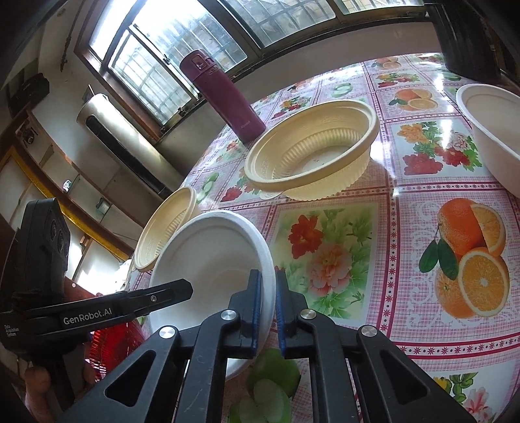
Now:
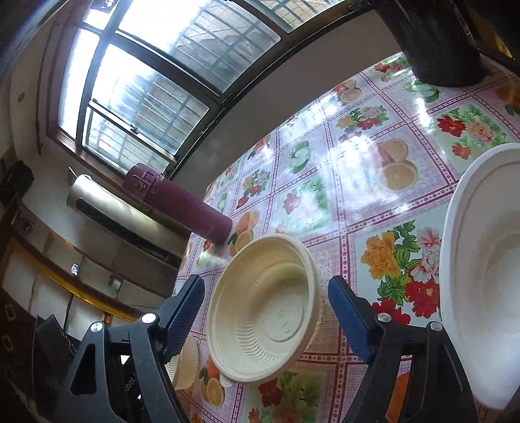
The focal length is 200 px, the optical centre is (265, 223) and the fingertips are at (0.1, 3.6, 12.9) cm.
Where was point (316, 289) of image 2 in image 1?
[374, 127]
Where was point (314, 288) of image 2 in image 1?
[373, 126]
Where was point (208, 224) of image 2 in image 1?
[245, 117]
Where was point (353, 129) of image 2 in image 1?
[390, 80]
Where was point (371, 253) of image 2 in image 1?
[405, 131]
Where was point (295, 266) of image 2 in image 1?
[343, 135]
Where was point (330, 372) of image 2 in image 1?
[381, 202]
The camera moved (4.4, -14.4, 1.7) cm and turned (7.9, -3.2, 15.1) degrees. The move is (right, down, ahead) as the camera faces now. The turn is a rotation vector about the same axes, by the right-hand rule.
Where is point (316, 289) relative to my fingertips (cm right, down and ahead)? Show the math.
In image 1: (374, 127)
Lens distortion: too large to triangulate
Depth: about 12.8 cm
Right of the camera: about 3.5 cm
Down from the camera: about 4.5 cm
Offset = (right, down, depth) - fingertips = (3.5, 4.5, 12.8) - (0.1, 3.6, 12.9) = (3.4, 0.9, -0.1) cm
If I closed now, would that point be between the fingertips? maybe
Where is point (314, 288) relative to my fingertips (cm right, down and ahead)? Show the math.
In image 1: (373, 126)
Lens distortion: too large to triangulate
Depth: about 12.7 cm
Right of the camera: about 3.3 cm
Down from the camera: about 4.3 cm
Offset = (right, down, depth) - fingertips = (3.3, 4.3, 12.7) - (0.1, 3.6, 12.9) = (3.2, 0.7, -0.2) cm
If I closed now, would that point be between the fingertips? maybe
